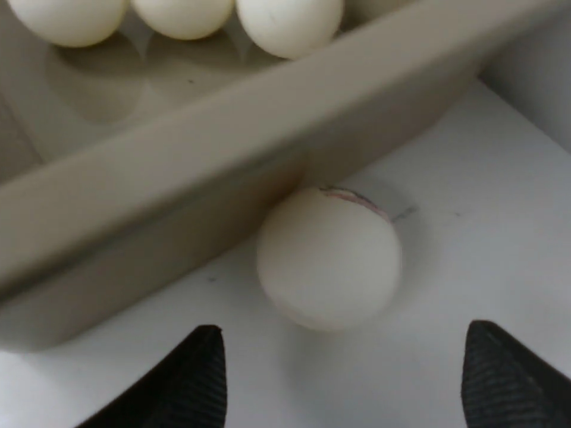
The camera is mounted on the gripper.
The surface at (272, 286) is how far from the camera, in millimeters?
That's 154 millimeters.
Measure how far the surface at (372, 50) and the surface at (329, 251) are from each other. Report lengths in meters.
Roughly 0.061 meters.
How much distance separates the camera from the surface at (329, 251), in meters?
Estimated at 0.152 meters.
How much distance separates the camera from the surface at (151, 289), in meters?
It's about 0.156 meters away.
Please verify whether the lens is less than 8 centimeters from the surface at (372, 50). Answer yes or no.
No.
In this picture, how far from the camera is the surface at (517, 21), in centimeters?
Its depth is about 12.4 centimeters.
